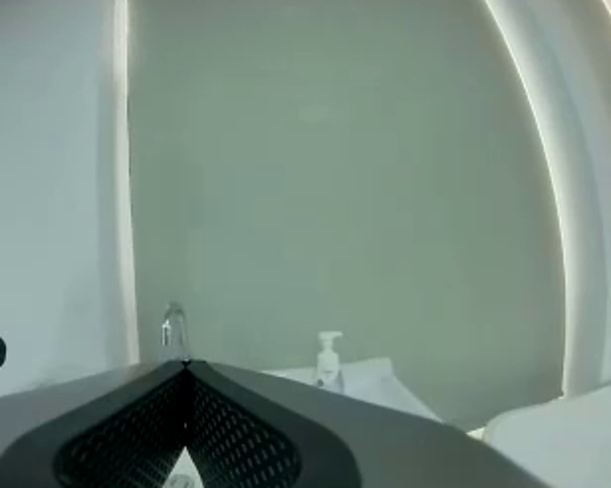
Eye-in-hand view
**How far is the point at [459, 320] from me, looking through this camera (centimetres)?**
99.5 cm.

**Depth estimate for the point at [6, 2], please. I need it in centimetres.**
65.8 cm.

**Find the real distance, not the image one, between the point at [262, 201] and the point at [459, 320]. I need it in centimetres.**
73.7 cm.

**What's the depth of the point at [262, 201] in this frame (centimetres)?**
93.0 cm.

